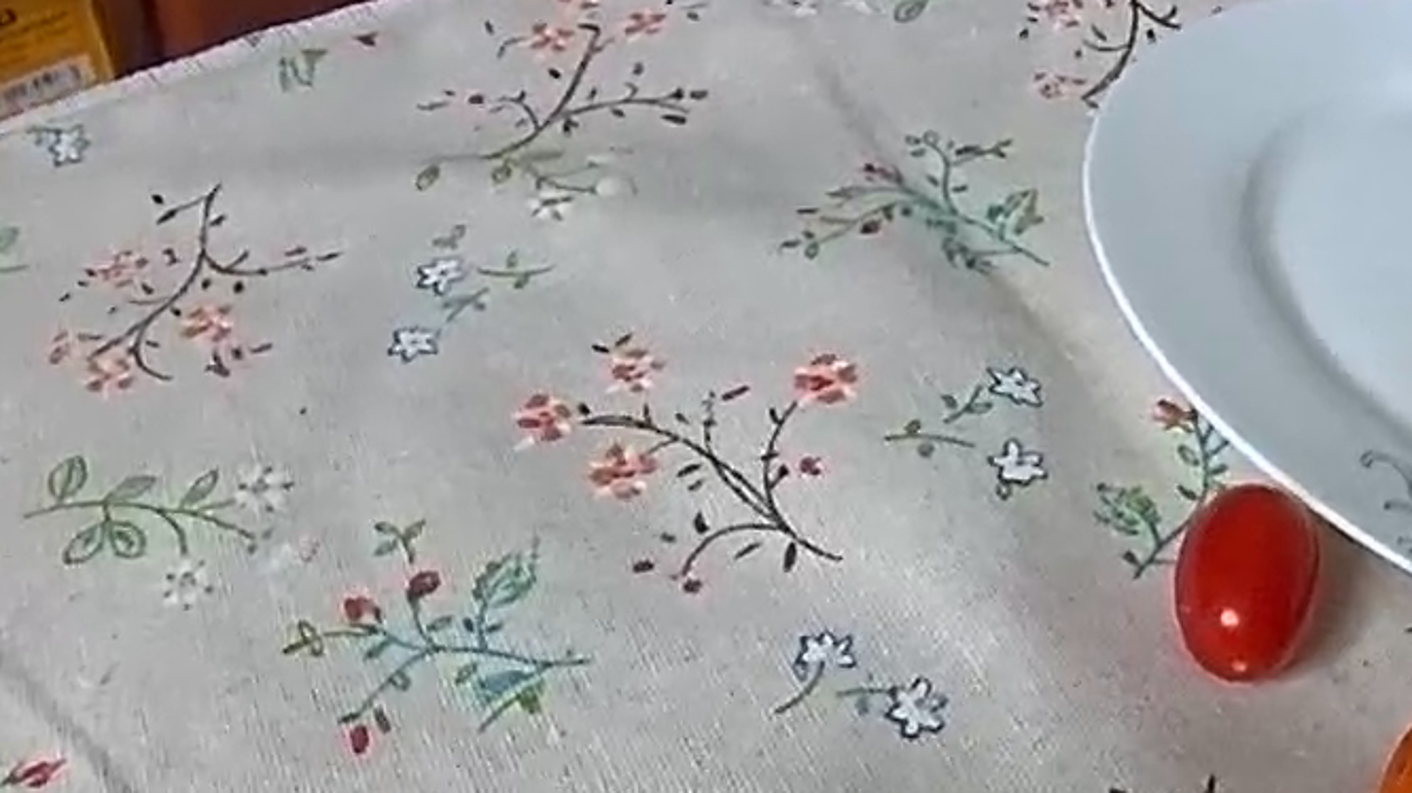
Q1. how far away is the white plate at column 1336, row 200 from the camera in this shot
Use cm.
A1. 29.6 cm

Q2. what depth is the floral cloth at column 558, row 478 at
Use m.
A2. 0.242 m

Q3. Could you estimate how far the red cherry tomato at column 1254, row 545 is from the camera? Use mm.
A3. 218 mm

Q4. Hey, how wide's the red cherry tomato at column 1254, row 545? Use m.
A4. 0.020 m

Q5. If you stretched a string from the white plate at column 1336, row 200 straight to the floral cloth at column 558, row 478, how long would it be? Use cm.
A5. 16.0 cm

